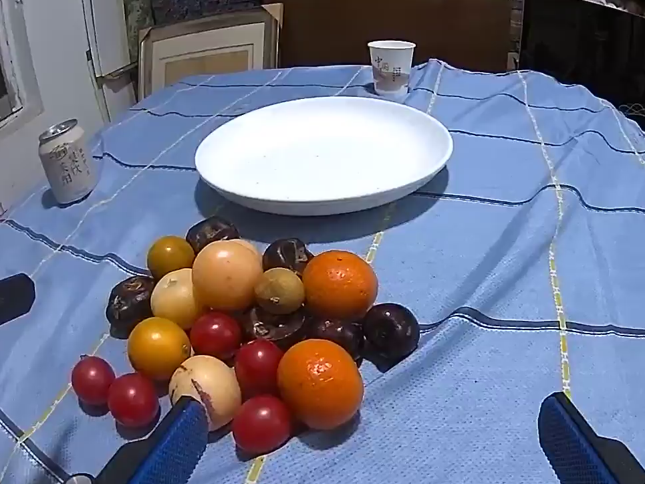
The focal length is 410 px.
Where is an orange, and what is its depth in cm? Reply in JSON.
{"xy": [319, 380], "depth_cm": 18.2}
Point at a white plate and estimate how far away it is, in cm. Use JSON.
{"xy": [304, 157], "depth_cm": 41.5}
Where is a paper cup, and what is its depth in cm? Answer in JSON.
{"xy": [390, 57], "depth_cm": 55.2}
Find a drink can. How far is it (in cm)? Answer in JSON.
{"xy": [70, 169], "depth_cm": 36.0}
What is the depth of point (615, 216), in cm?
34.7
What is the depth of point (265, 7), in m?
1.22
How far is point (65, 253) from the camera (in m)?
0.31
